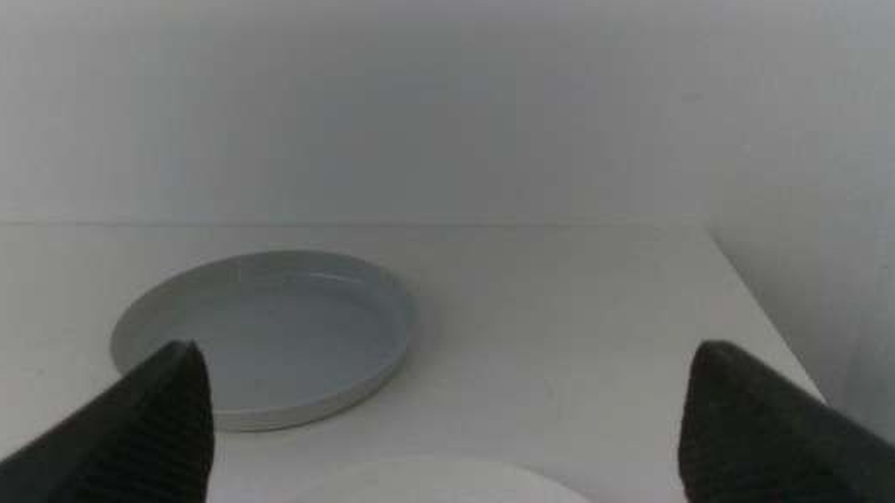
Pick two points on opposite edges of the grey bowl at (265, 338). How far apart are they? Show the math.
True size ≈ 18.7 cm
Edges: (114, 366), (416, 316)
Size in pixels = √((416 - 114)² + (366 - 316)²) = 306 px
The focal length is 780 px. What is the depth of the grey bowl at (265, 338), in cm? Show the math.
Distance = focal length · true size / size in pixels = 780 · 18.7 / 306 = 47.7 cm
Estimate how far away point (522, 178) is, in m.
0.646
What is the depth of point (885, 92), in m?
0.607
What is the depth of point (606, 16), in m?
0.594
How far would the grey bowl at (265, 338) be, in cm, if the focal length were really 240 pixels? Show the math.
Distance = focal length · true size / size in pixels = 240 · 18.7 / 306 = 14.7 cm
